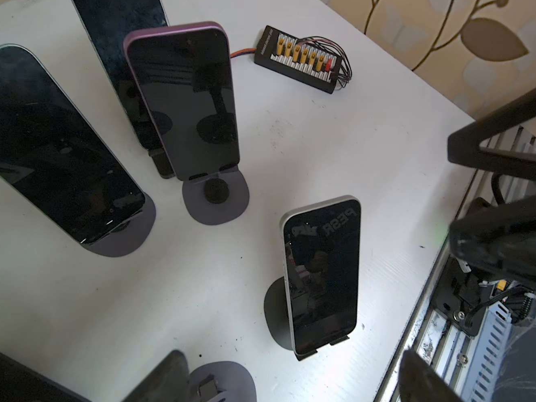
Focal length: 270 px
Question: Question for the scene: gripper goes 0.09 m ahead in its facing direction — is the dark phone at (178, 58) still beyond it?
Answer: Yes.

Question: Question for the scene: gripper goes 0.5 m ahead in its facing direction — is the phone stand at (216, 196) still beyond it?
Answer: No.

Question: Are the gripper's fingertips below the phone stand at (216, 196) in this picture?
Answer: Yes.

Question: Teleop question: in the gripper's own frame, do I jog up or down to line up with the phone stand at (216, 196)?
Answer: Down.

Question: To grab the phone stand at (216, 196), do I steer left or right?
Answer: Left.

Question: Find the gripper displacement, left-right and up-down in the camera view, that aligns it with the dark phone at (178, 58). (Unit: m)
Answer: 0.084 m to the left; 0.092 m up.

